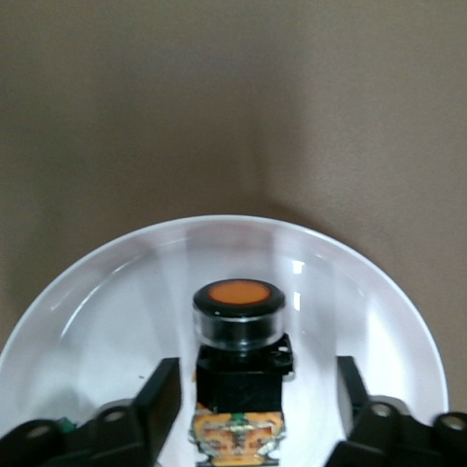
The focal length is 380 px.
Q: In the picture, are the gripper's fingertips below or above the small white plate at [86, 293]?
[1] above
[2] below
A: 2
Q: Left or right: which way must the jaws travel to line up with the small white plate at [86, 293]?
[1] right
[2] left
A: 2
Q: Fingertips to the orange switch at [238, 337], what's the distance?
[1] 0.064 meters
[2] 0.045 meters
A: 2
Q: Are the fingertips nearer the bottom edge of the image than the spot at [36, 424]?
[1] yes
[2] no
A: 2
